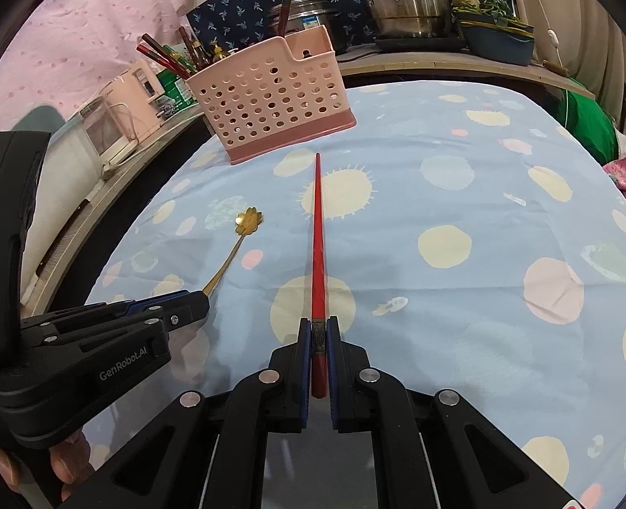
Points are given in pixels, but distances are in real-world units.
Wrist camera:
The spot at pixel (133, 361) and the spot at pixel (506, 100) are 519 mm apart.
Checking the red chopstick at (318, 242) against the spot at pixel (440, 299), the one with less depth is the spot at pixel (440, 299).
From the viewpoint of this photo, the spot at pixel (199, 209) is 283 mm away.
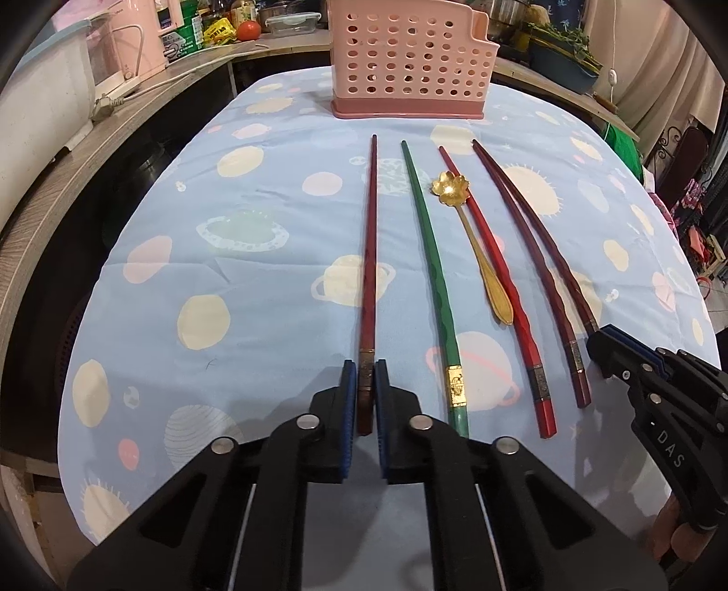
The spot at pixel (427, 274) and the spot at pixel (580, 251) are 138 mm apart.
Checking the counter at (191, 255) against the pink perforated basket at (410, 59), the one with less depth is the counter.
From the viewpoint of this photo, the spot at pixel (289, 248) is 164 mm away.
